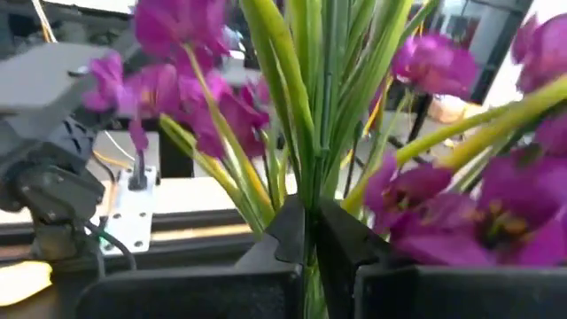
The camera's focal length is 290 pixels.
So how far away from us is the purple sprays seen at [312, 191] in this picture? 4.0 inches
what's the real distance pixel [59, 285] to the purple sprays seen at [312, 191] 12.7 inches
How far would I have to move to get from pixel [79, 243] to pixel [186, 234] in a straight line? 4.5 inches
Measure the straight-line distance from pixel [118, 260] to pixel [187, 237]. 3.1 inches
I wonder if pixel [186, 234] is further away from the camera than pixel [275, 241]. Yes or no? yes
